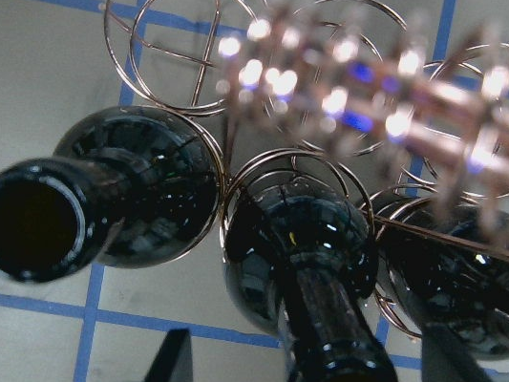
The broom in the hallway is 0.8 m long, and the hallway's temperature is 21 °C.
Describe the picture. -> Dark glass bottles sit in a coppery wire rack above a pale surface with a blue grid of lines.
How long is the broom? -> The broom is 0.8 m long.
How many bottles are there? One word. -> Three
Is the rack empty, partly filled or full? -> Partly filled
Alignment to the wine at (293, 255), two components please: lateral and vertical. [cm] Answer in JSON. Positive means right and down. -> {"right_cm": -0.3, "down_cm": -2.7}
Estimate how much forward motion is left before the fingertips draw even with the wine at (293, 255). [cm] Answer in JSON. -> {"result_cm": 1.7}
